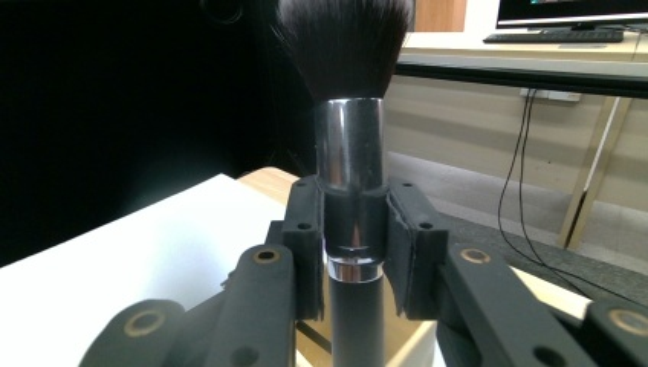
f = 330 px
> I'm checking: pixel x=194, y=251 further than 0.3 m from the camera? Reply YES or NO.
YES
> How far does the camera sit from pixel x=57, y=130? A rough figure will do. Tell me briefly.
The camera depth at pixel x=57, y=130 is 0.84 m.
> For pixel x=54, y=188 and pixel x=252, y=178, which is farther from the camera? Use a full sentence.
Between pixel x=54, y=188 and pixel x=252, y=178, the one lying at greater depth is pixel x=54, y=188.
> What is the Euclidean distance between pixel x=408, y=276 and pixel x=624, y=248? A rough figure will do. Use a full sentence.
Measured in 3D, the distance from pixel x=408, y=276 to pixel x=624, y=248 is 1.62 m.
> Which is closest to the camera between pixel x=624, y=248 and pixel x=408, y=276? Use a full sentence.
From the camera's viewpoint, the closer of pixel x=624, y=248 and pixel x=408, y=276 is pixel x=408, y=276.
